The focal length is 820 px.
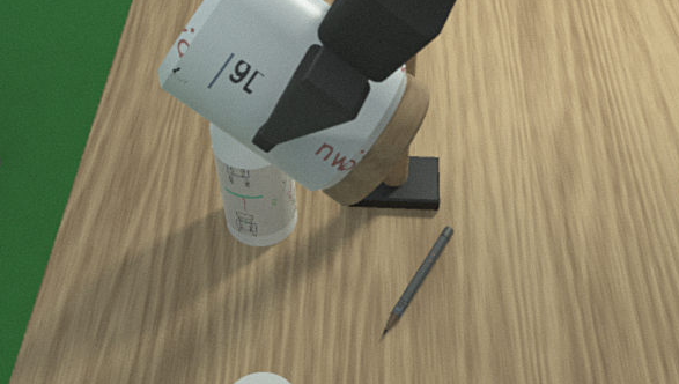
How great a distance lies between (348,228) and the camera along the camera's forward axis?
0.748 metres

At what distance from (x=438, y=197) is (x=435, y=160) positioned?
0.045 m

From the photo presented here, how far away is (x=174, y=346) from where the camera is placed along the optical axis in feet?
2.199

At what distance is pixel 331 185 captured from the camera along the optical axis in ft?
1.311

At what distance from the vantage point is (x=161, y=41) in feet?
3.040

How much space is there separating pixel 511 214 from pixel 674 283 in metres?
0.148

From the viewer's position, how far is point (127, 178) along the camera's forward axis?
791mm

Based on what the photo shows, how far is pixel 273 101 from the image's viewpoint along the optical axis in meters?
0.369

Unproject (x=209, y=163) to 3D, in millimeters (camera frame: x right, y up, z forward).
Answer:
(-128, 28, 803)

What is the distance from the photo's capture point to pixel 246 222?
28.01 inches

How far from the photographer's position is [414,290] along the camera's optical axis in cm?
69.5

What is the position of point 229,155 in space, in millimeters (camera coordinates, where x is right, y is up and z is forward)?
(-88, 29, 649)

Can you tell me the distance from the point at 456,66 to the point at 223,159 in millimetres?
338
